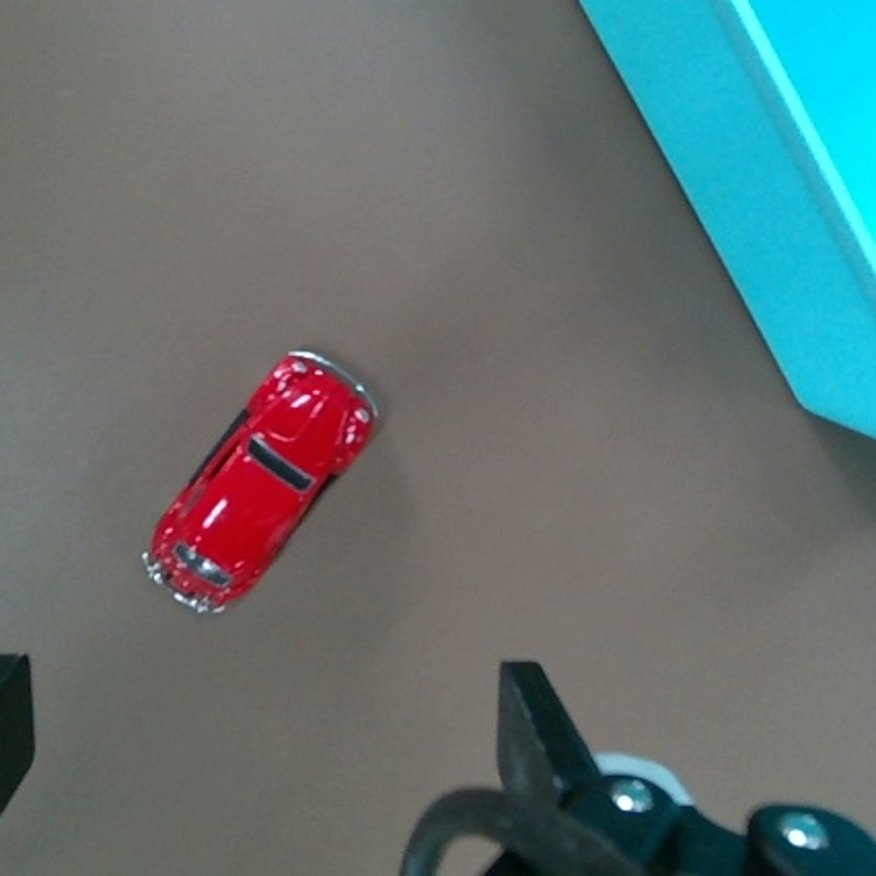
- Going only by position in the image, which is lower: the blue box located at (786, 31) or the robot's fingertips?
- the robot's fingertips
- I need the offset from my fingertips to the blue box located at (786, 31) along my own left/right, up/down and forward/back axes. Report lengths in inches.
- right by 7 inches, up by 7 inches and forward by 6 inches
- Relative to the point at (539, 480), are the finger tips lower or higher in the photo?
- lower
